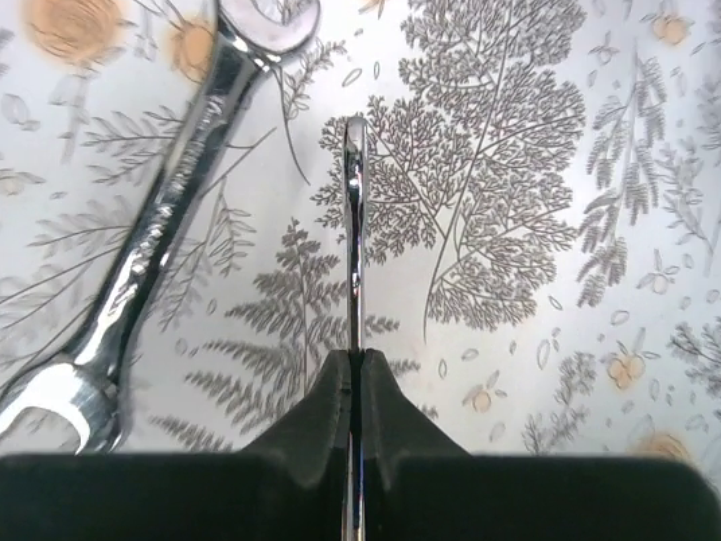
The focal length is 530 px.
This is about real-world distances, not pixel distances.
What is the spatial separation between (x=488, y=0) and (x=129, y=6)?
12.8 cm

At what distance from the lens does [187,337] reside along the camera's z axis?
178 mm

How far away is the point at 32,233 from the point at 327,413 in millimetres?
127

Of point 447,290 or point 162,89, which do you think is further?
point 447,290

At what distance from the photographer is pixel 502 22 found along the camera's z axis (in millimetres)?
206

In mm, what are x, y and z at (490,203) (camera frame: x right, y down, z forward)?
(50, -26, 204)

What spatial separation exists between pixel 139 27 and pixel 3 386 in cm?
12.3

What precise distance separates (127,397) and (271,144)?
9.8 centimetres

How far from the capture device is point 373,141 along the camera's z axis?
0.635 ft

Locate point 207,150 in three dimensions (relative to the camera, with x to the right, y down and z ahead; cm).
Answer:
(-5.1, -4.0, 17.8)

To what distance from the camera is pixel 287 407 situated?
0.608 feet

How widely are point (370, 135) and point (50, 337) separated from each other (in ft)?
0.417

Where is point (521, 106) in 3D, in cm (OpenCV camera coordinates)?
(6.3, -6.3, 20.8)

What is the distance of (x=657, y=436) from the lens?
0.732 feet

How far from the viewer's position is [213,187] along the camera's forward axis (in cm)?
18.0

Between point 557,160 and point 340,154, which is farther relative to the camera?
point 557,160

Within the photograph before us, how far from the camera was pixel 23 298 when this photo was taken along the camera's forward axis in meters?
0.166

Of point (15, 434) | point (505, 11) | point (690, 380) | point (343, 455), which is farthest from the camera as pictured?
point (690, 380)

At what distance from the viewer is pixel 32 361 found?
16.6 centimetres

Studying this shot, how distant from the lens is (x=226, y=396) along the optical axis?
0.180 m

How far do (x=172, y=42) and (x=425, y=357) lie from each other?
140 mm

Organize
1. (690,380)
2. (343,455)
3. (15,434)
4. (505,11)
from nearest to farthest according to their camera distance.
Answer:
(343,455), (15,434), (505,11), (690,380)

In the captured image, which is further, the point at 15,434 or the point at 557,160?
the point at 557,160
